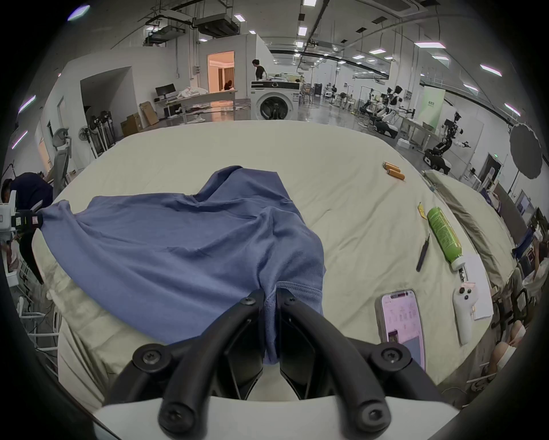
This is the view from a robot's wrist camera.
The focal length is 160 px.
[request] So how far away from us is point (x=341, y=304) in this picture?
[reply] approx. 200 millimetres
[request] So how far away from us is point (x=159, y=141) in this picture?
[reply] approx. 665 millimetres
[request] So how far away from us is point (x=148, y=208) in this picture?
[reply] approx. 233 millimetres
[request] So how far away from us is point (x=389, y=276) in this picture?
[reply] approx. 223 millimetres
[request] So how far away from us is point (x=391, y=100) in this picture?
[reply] approx. 2881 millimetres
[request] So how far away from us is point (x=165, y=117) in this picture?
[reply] approx. 4206 millimetres
